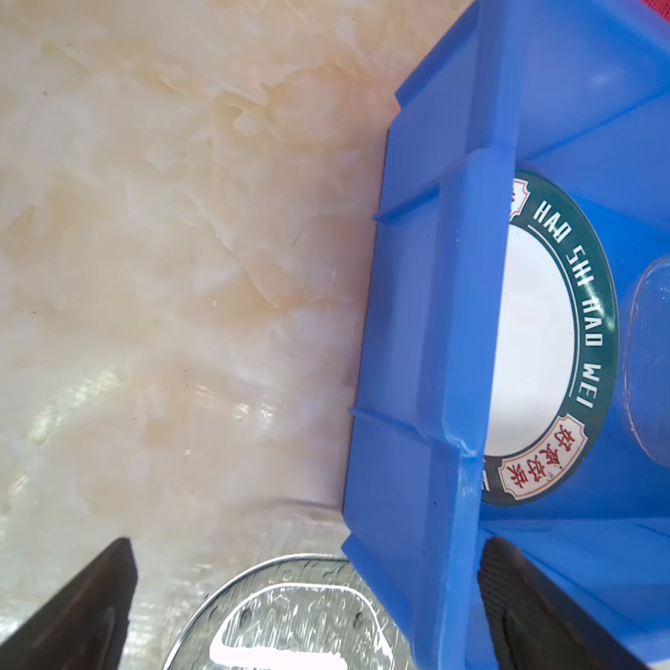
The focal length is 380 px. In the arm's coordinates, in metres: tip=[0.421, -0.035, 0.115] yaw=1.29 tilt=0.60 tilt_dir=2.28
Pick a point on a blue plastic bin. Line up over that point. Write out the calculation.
Blue plastic bin: at (567, 89)
Spot straight below the gripper: (232, 451)
Error right in the image ≈ 0.150 m
Error up in the image ≈ 0.165 m
Image right, in the arm's axes = (cos(yaw), sin(yaw)) = (cos(1.29), sin(1.29)) = (0.277, 0.961)
Image up, in the arm's axes = (-sin(yaw), cos(yaw)) = (-0.961, 0.277)
Move = error right · image right + error up · image up = 0.150 · (0.277, 0.961) + 0.165 · (-0.961, 0.277) = (-0.117, 0.190) m
New position = tip + move = (0.421, -0.035) + (-0.117, 0.190) = (0.304, 0.155) m
Distance to move = √((-0.117)² + 0.190²) = 0.223 m
Already lined up (within 0.02 m)? 0.223 ≥ 0.02, so no
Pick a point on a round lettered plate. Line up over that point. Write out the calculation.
Round lettered plate: at (556, 359)
Spot straight below the gripper: (232, 451)
Error right in the image ≈ 0.210 m
Error up in the image ≈ 0.041 m
Image right, in the arm's axes = (cos(yaw), sin(yaw)) = (cos(1.29), sin(1.29)) = (0.277, 0.961)
Image up, in the arm's axes = (-sin(yaw), cos(yaw)) = (-0.961, 0.277)
Move = error right · image right + error up · image up = 0.210 · (0.277, 0.961) + 0.041 · (-0.961, 0.277) = (0.019, 0.213) m
New position = tip + move = (0.421, -0.035) + (0.019, 0.213) = (0.440, 0.178) m
Distance to move = √(0.019² + 0.213²) = 0.214 m
Already lined up (within 0.02 m)? 0.214 ≥ 0.02, so no
